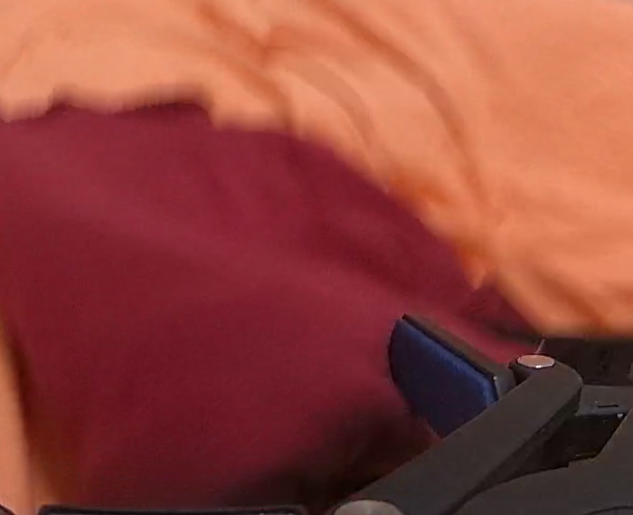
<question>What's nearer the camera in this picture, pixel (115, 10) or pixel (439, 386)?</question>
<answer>pixel (439, 386)</answer>
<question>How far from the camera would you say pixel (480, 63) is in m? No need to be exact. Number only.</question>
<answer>0.58</answer>
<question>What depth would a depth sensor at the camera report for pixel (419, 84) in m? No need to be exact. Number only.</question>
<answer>0.54</answer>
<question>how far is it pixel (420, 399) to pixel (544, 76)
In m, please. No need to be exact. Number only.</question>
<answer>0.52</answer>
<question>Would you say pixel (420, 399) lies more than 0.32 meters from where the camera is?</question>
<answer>Nope</answer>
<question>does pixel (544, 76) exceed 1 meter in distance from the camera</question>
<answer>Nope</answer>
